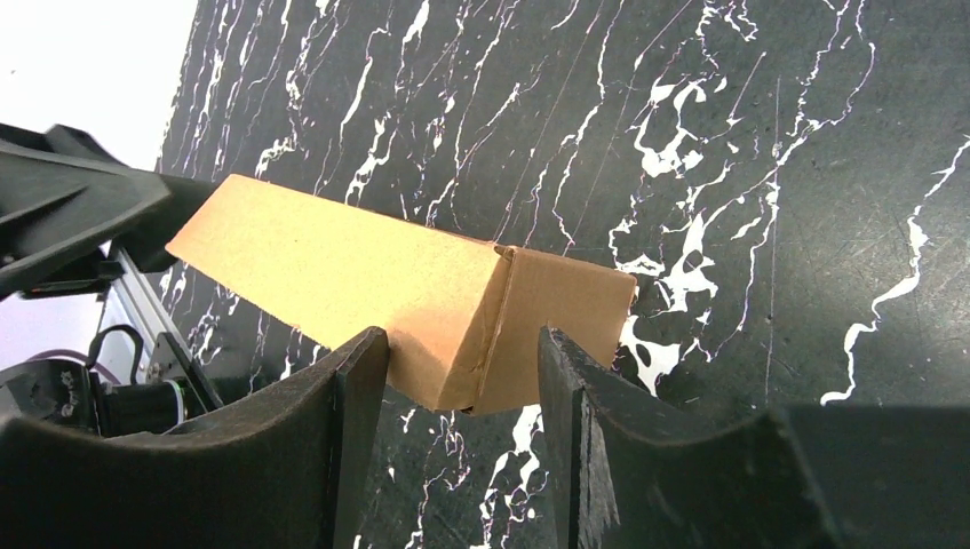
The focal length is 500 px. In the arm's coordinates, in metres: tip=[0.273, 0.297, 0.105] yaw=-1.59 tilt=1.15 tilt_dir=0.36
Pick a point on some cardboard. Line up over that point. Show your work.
Cardboard: at (344, 269)
Going straight down, the gripper lands at: (459, 338)
Error right in the picture ≈ -0.045 m
Error up in the picture ≈ 0.025 m
Picture right, in the arm's axes = (cos(yaw), sin(yaw)) = (cos(-1.59), sin(-1.59)) = (-0.019, -1.000)
Picture up, in the arm's axes = (-sin(yaw), cos(yaw)) = (1.000, -0.019)
Move = error right · picture right + error up · picture up = -0.045 · (-0.019, -1.000) + 0.025 · (1.000, -0.019) = (0.026, 0.045) m
Target = tip + move = (0.273, 0.297) + (0.026, 0.045) = (0.299, 0.342) m
Distance to move = √(0.026² + 0.045²) = 0.052 m
Lined up before moving (within 0.02 m)? 0.052 ≥ 0.02, so no
